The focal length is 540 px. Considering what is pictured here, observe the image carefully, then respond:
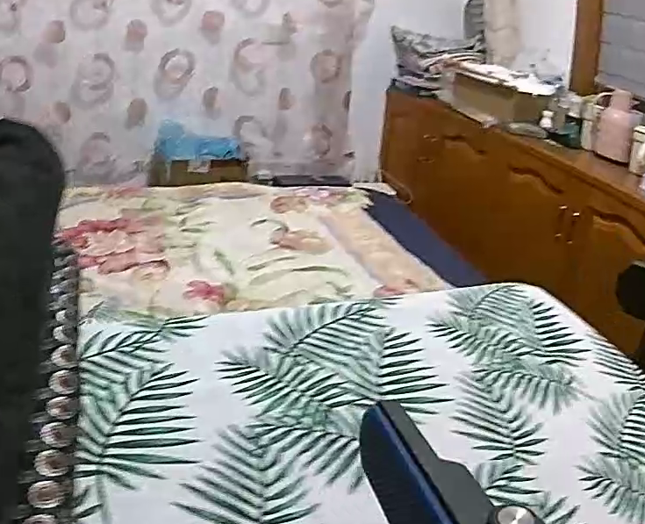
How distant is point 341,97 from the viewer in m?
2.161

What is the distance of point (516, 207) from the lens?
64.02 inches

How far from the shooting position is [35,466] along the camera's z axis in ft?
0.670

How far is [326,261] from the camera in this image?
43.71 inches

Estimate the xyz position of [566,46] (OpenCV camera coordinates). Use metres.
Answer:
(0.999, -0.802, 1.827)

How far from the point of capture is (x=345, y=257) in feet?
3.719

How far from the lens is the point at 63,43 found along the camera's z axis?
63.89 inches

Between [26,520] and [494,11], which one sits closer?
[26,520]

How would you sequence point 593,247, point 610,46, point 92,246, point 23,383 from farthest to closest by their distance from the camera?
point 610,46
point 593,247
point 92,246
point 23,383

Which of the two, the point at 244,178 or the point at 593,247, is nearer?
the point at 593,247

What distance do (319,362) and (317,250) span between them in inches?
31.75

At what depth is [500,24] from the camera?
200.3 cm

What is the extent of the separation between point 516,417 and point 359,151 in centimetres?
203.2

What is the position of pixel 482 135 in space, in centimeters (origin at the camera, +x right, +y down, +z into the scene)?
(56.3, -41.8, 175.7)

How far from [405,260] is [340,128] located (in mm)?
1170

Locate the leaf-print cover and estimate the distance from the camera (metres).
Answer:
[275, 381], 0.376 metres

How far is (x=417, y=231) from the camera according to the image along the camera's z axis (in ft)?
4.560

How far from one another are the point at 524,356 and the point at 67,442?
0.376m
